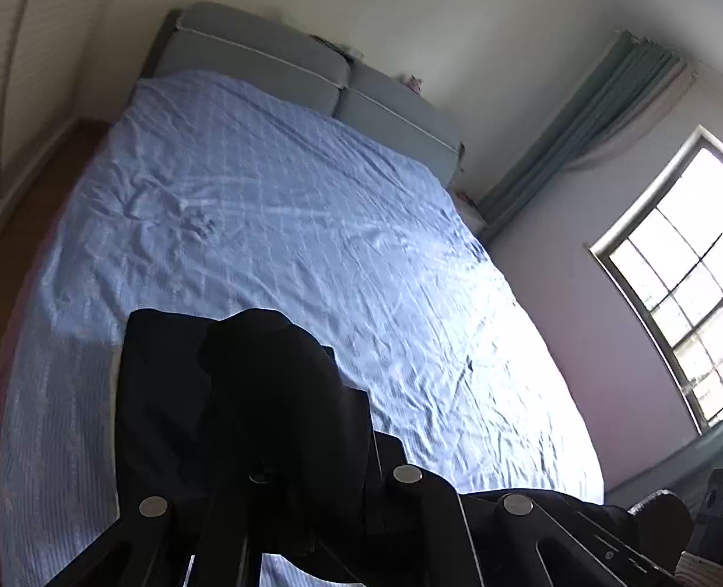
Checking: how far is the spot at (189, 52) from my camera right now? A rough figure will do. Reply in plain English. The camera is separated from the spot at (189, 52) by 1.2 metres.
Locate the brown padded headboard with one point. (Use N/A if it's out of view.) N/A
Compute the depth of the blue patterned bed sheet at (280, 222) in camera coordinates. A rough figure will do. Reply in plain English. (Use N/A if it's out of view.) From the viewpoint of this photo, the blue patterned bed sheet at (280, 222) is 0.9 metres away.
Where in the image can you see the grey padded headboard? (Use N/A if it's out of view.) (315, 77)
